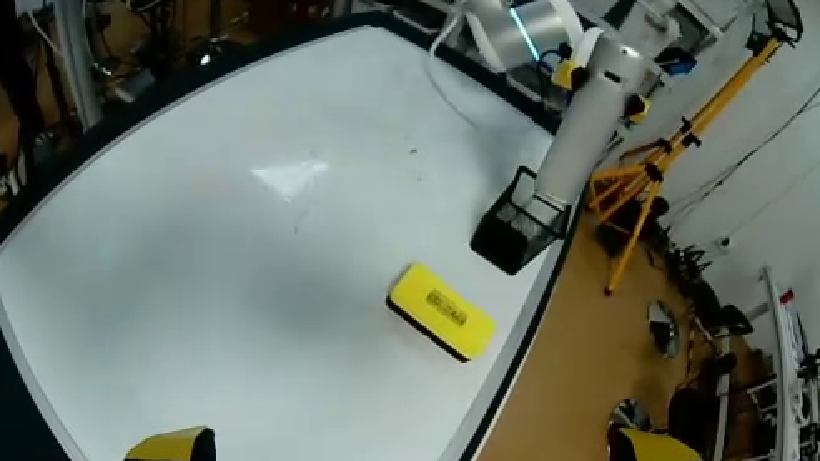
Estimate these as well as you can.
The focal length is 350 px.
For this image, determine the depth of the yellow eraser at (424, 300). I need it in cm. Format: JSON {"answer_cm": 34.9}
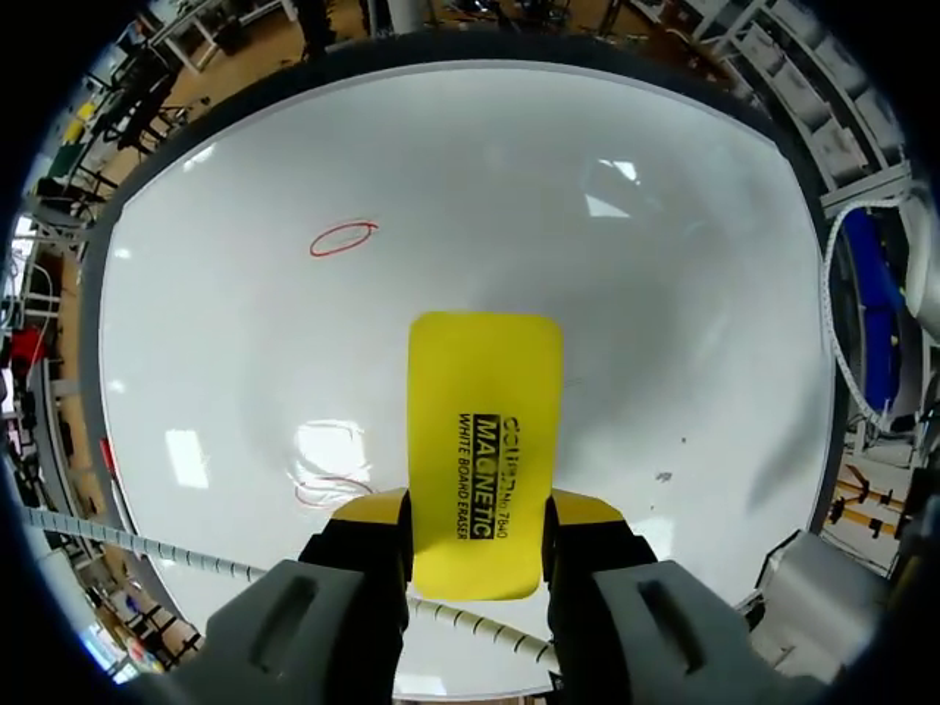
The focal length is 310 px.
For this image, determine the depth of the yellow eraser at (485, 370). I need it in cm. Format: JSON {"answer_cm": 8.7}
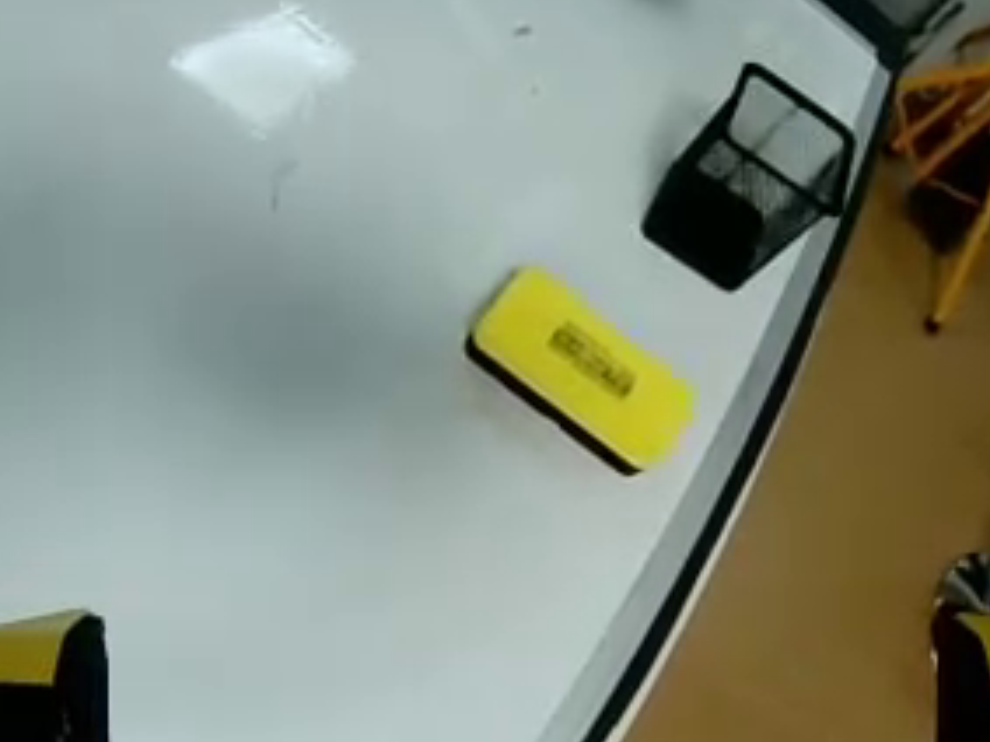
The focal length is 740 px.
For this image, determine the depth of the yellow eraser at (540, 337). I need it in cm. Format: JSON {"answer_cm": 34.9}
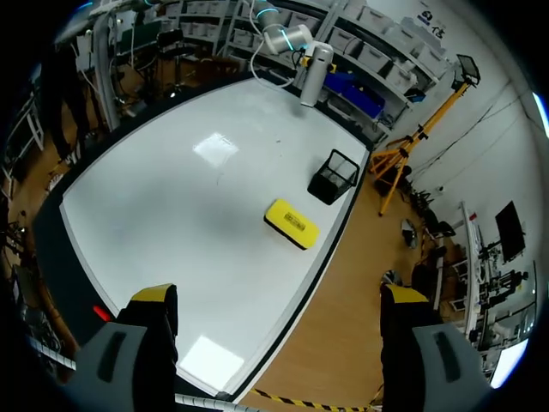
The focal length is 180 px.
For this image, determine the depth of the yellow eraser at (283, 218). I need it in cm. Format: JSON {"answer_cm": 34.8}
